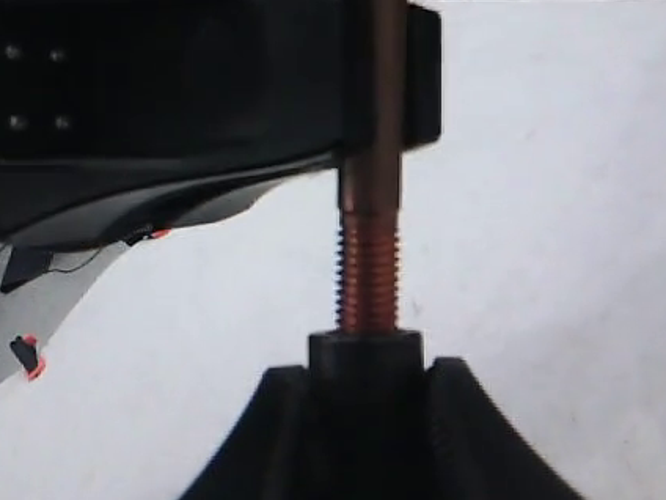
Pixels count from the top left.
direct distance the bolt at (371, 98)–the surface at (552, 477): 5.6 cm.
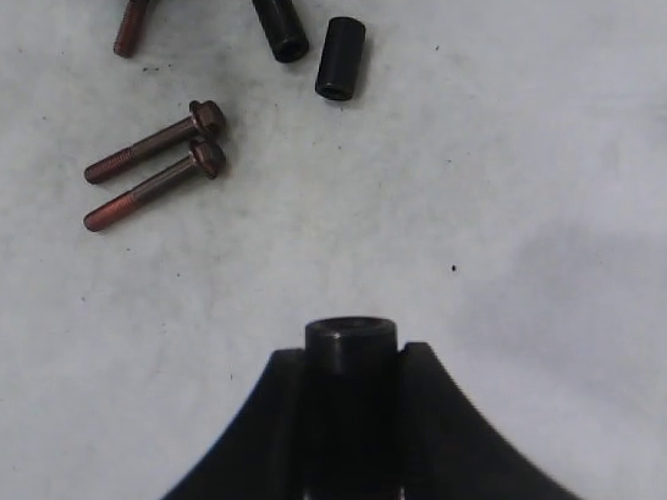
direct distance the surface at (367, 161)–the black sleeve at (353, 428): 17.3 cm.
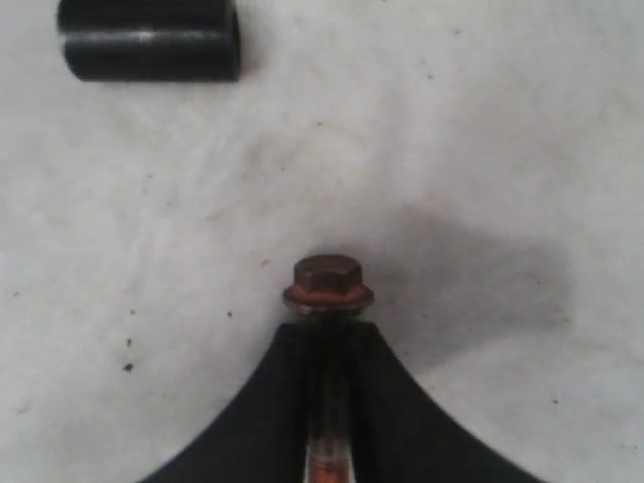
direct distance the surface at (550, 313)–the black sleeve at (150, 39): 11.4 cm.
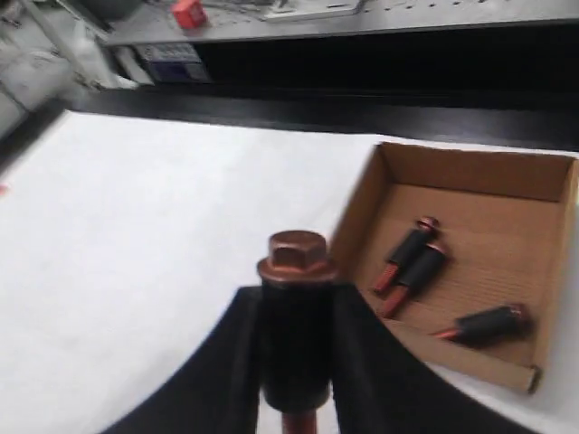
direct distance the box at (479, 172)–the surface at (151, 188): 41.2 cm.
